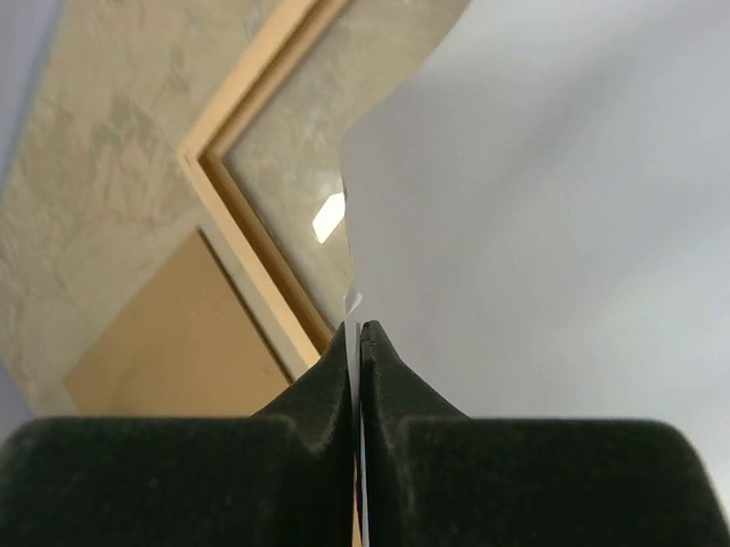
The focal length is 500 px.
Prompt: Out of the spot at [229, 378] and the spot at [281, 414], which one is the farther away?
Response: The spot at [229, 378]

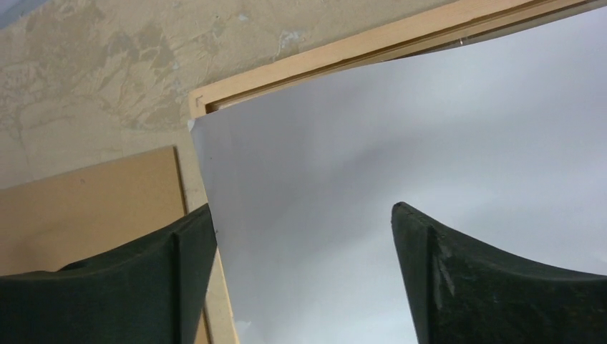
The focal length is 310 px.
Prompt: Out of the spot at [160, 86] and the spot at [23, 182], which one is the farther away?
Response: The spot at [23, 182]

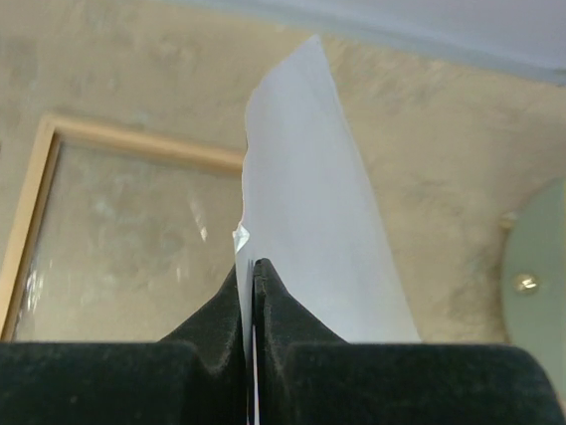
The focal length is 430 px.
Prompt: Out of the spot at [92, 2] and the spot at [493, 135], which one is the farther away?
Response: The spot at [493, 135]

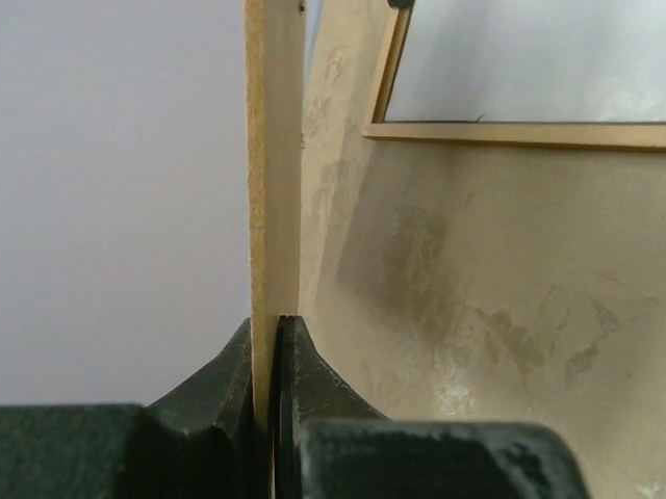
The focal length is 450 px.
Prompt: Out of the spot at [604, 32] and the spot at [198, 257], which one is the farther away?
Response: The spot at [198, 257]

